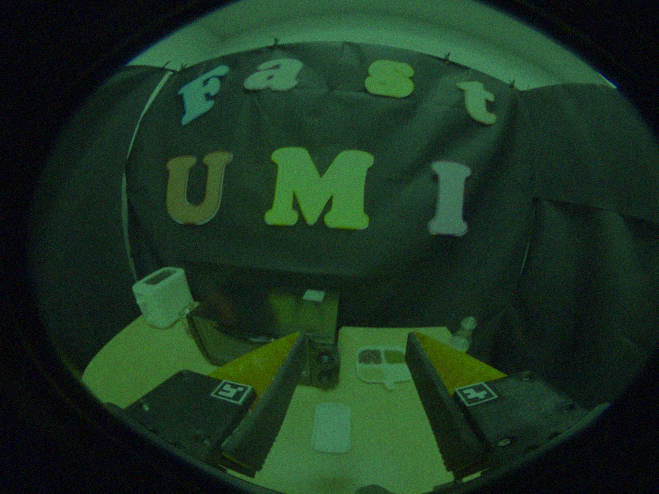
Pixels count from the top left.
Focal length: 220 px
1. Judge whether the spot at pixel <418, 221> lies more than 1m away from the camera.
No
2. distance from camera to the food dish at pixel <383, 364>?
About 0.501m
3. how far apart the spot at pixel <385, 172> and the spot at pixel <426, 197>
About 0.175m
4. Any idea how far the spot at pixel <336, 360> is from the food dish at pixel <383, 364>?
About 0.213m
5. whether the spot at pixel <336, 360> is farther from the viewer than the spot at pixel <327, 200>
No
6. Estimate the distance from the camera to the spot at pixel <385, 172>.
About 0.693m
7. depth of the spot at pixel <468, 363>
About 0.084m
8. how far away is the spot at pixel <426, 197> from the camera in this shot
About 0.690m
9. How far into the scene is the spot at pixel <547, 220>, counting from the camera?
About 0.547m
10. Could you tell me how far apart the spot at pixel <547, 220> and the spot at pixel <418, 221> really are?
About 0.587m
